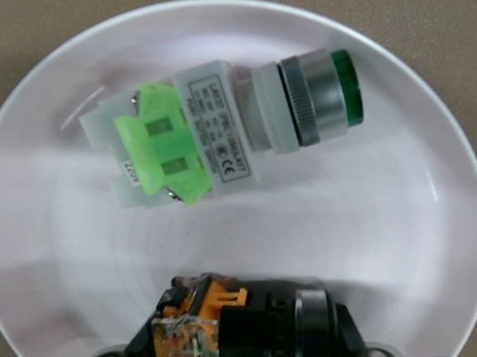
The green switch at (220, 133) width? (in centimeters) Just the number.
3.6
camera to the green switch at (220, 133) distance pls
(in centimeters) Just the number.
9.7
Okay, and how long is the green switch at (220, 133)? (in centimeters) Just the number.
7.7
In three-dimensional space, how far apart are the green switch at (220, 133) and the orange switch at (242, 341)? (in centimeters) Just the number.
7.3
